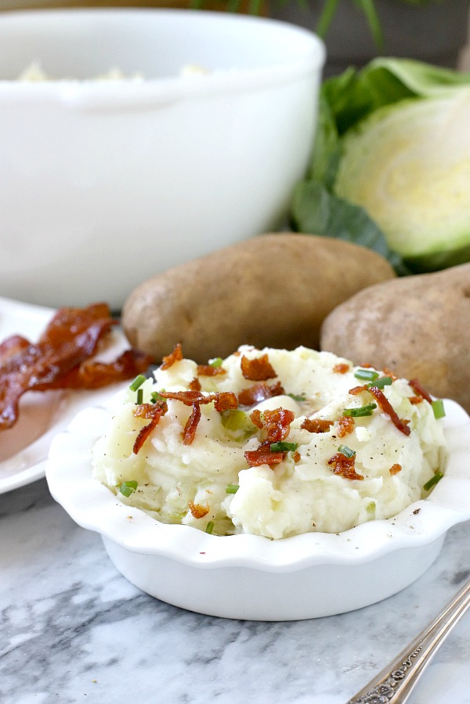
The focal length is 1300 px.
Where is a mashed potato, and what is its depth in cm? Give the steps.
Location: (272, 443)
Opposite edges: (93, 450), (444, 440)
Apparent size = sqrt((444 - 93)**2 + (450 - 440)**2) = 351 px
Actual size ~ 11.4 cm
Depth = focal length * actual size / apparent size = 1300 * 11.4 / 351 = 42.2 cm
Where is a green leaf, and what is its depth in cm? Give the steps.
Location: (338, 220)
Opposite edges: (294, 195), (407, 270)
Apparent size = sqrt((407 - 294)**2 + (270 - 195)**2) = 136 px
Actual size ~ 6.7 cm
Depth = focal length * actual size / apparent size = 1300 * 6.7 / 136 = 64.0 cm
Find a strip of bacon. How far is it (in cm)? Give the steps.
Location: (103, 371)
Opposite edges: (34, 389), (151, 359)
Apparent size = sqrt((151 - 34)**2 + (389 - 359)**2) = 121 px
Actual size ~ 4.8 cm
Depth = focal length * actual size / apparent size = 1300 * 4.8 / 121 = 51.6 cm
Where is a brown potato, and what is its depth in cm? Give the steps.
Location: (249, 296)
Opposite edges: (124, 326), (385, 260)
Apparent size = sqrt((385 - 124)**2 + (326 - 260)**2) = 269 px
Actual size ~ 11.4 cm
Depth = focal length * actual size / apparent size = 1300 * 11.4 / 269 = 55.1 cm
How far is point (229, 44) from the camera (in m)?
0.68
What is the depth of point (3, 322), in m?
0.57
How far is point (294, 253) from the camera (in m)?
0.56
